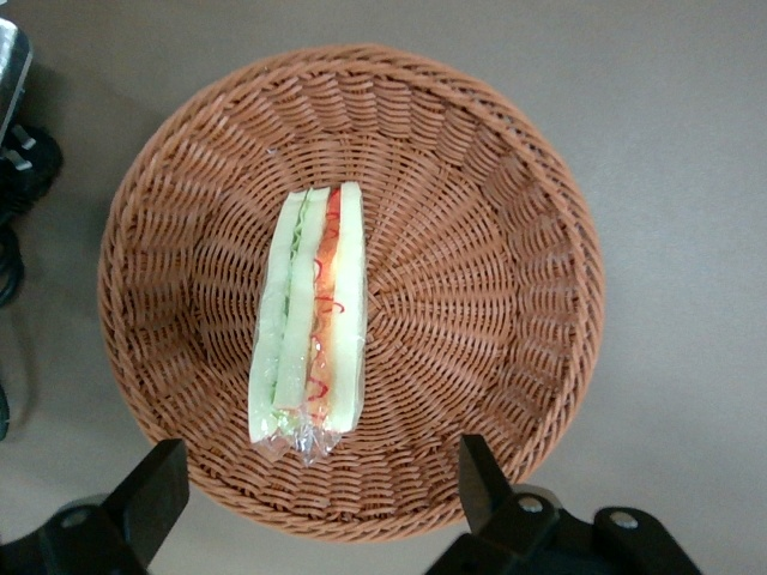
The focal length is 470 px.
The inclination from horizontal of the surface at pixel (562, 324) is 64°.
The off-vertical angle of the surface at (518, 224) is 28°.
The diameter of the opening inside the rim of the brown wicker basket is 10.8 in.
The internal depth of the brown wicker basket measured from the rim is 1.7 in.
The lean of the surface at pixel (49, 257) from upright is 90°.
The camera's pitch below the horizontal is 80°.
